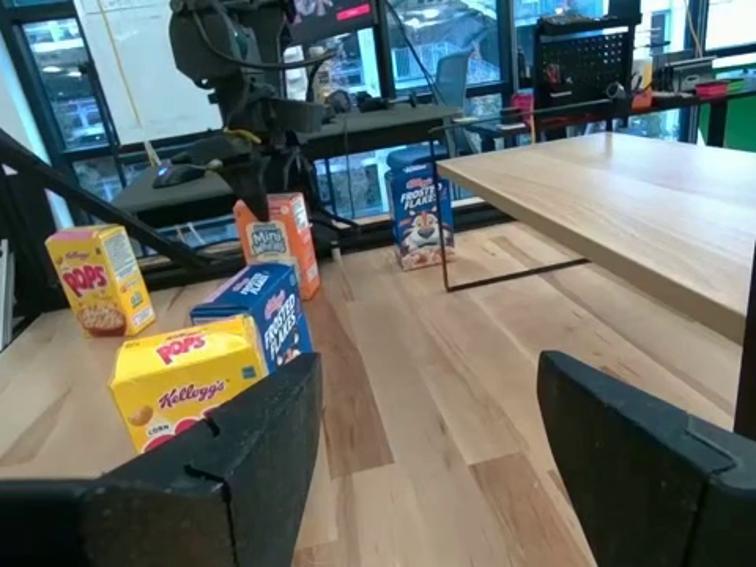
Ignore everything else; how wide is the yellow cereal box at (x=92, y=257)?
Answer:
Roughly 0.084 metres
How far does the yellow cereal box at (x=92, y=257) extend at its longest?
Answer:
Roughly 0.127 metres
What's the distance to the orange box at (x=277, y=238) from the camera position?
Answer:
Roughly 0.586 metres
